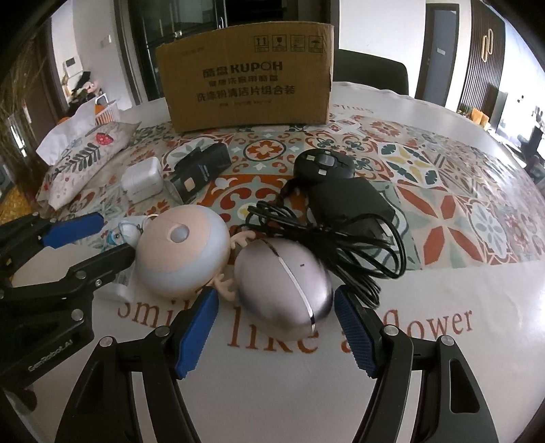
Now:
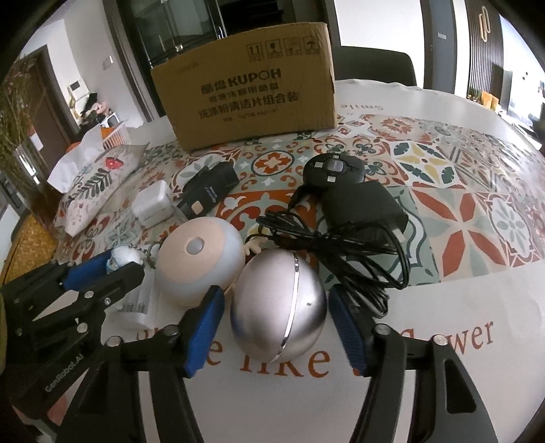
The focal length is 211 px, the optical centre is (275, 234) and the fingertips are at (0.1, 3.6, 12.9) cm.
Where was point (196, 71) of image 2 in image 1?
[201, 55]
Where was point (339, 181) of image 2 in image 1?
[330, 175]
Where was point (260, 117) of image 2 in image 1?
[255, 106]
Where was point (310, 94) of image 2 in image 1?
[307, 90]
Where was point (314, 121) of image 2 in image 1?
[307, 115]
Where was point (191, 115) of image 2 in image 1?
[188, 97]
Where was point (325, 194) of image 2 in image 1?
[316, 186]
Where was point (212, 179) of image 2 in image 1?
[205, 159]
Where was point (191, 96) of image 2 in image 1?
[191, 78]
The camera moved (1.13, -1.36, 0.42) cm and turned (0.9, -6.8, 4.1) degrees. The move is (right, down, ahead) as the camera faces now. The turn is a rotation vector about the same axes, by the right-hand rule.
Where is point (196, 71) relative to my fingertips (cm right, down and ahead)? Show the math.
Match in image 1: (201, 55)
Lens distortion: too large to triangulate
Depth ≈ 18.7 cm
Right of the camera ≈ -9.7 cm
Down from the camera ≈ -20.1 cm
From the fingertips = (right, down, depth) − fingertips = (-9.7, -20.1, 18.7) − (0.1, 3.6, 12.9) = (-9.8, -23.7, 5.8) cm
Between the fingers? no
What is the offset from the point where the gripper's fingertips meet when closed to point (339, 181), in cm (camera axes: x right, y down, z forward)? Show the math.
Match in image 1: (330, 175)
Lens distortion: too large to triangulate
Depth ≈ 15.5 cm
Right of the camera ≈ 5.0 cm
Down from the camera ≈ -4.1 cm
From the fingertips = (right, down, depth) − fingertips = (5.0, -4.1, 15.5) − (0.1, 3.6, 12.9) = (4.9, -7.7, 2.6) cm
Between the fingers? no
